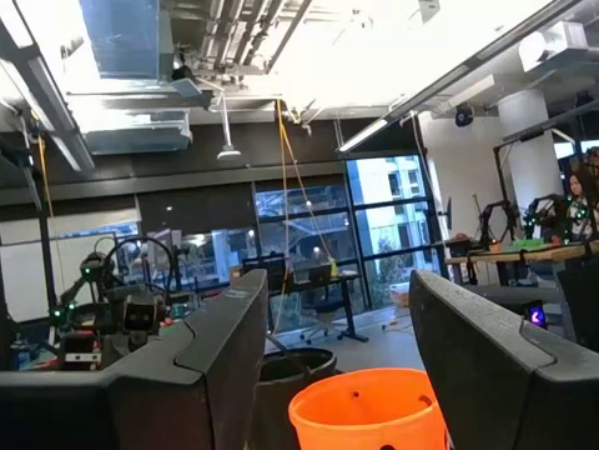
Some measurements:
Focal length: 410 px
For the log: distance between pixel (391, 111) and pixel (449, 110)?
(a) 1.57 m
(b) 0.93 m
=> b
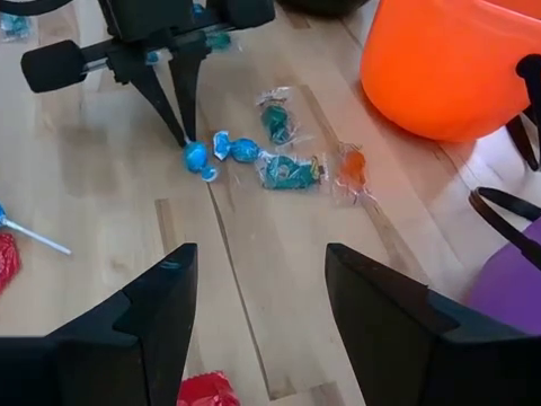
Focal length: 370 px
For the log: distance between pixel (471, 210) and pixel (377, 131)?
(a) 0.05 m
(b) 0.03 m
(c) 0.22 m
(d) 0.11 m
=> d
